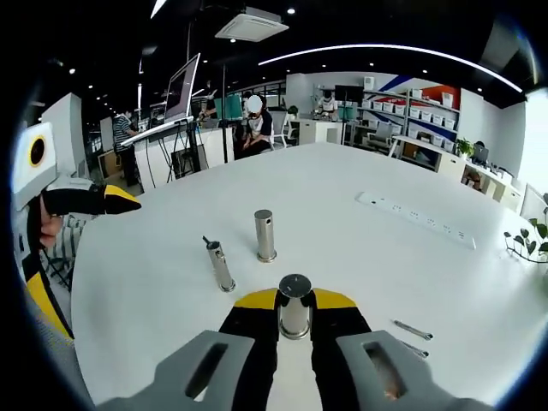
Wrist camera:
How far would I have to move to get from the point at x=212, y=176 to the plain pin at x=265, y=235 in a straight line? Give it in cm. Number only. 36
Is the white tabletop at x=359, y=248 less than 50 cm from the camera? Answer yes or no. yes
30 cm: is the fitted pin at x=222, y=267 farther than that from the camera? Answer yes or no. no
